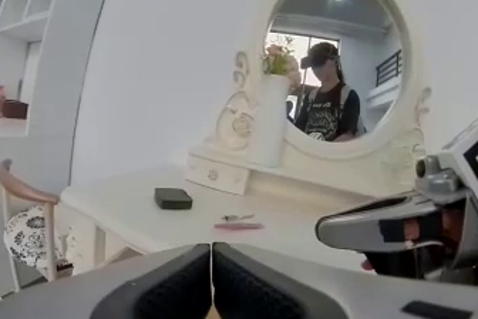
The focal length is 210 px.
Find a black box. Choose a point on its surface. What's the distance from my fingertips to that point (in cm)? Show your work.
Where the fingertips would meet: pixel (225, 242), depth ≈ 11.0 cm
Black box: pixel (172, 200), depth ≈ 39.3 cm
Forward = object depth − fingertip depth = 39.3 − 11.0 = 28.3 cm
Right of the fingertips ≈ -7.9 cm
Down from the fingertips ≈ 5.3 cm
Total distance = √(forward² + right² + down²) = √(28.3² + (-7.9)² + 5.3²) = 29.9 cm
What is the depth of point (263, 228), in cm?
38.5
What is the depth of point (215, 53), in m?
0.705
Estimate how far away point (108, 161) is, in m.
0.890
